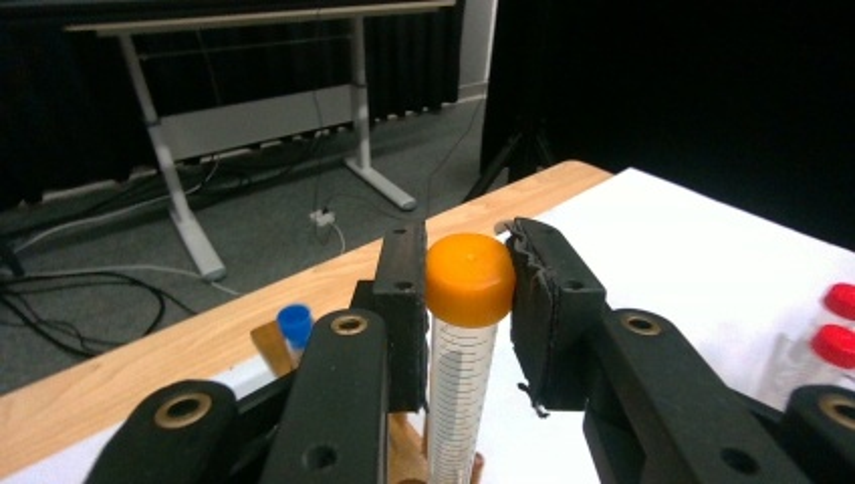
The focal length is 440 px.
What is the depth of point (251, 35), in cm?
178.2
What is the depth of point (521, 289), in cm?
8.9
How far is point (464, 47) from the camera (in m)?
2.65
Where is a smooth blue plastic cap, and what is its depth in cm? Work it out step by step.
Location: (295, 317)
Endpoints: (294, 305), (294, 347)
Span in pixels = 347 - 305 = 42 px
Physical span ≈ 2.1 cm
Depth = focal length · physical span / span in pixels = 440 · 2.1 / 42 = 22.0 cm
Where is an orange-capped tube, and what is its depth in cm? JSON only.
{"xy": [470, 267], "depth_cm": 8.9}
